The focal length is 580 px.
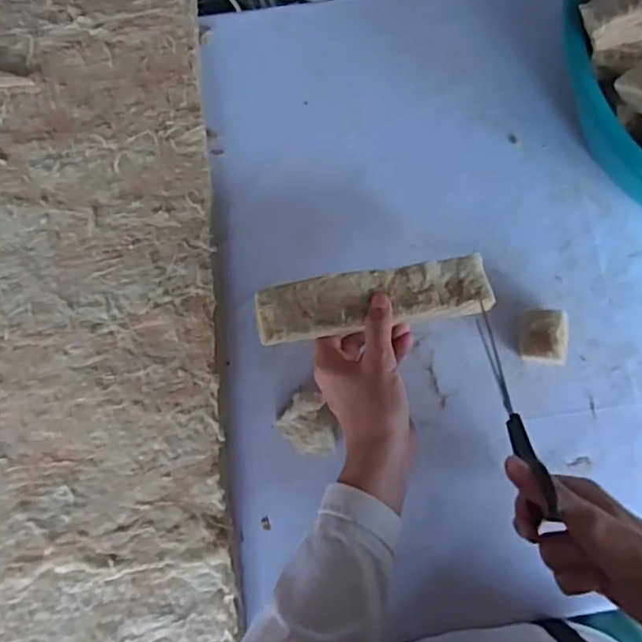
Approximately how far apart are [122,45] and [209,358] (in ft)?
1.091

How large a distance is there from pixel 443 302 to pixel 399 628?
240 mm

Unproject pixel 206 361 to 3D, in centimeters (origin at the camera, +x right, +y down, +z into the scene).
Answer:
(-9.4, 2.8, 49.8)

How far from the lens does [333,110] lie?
568 millimetres

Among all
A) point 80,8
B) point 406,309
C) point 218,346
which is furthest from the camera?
point 80,8

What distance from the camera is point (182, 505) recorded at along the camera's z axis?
48.1cm

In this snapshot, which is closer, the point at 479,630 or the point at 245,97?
the point at 479,630

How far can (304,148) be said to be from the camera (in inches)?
22.09

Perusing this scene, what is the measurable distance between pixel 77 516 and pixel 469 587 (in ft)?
1.006

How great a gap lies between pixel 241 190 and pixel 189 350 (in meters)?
0.160

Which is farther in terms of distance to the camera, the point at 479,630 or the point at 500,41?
the point at 500,41

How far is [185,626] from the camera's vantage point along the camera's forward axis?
1.532 feet

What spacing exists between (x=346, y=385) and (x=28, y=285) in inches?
11.78

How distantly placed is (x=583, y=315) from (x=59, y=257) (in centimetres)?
46.9

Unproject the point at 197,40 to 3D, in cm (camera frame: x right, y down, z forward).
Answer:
(-12.7, -29.0, 56.2)

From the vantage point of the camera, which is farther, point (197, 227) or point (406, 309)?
point (197, 227)

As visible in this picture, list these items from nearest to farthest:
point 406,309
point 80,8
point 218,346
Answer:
point 406,309 < point 218,346 < point 80,8

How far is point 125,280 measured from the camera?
1.687 feet

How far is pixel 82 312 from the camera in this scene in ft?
1.673

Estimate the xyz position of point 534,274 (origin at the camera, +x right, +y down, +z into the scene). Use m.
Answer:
(0.197, -0.047, 0.528)

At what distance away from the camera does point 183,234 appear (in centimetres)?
51.8

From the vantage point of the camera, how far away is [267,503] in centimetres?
50.6

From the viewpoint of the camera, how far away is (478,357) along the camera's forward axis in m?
0.514
